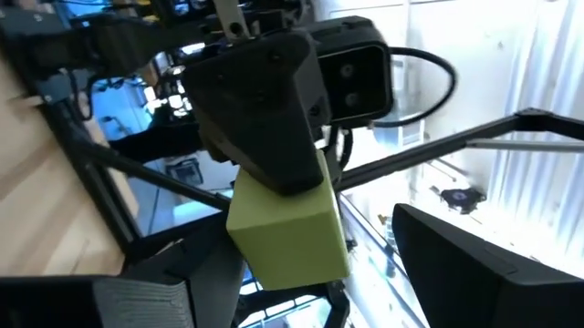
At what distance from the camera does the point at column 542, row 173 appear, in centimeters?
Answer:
192.8 centimeters
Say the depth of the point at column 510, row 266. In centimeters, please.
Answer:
6.1 centimeters
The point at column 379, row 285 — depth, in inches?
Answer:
163.8 inches
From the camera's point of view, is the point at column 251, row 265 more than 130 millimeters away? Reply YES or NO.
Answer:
NO
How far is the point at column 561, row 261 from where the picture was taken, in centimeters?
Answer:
194.2 centimeters
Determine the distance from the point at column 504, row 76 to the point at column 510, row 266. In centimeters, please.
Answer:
277.2 centimeters
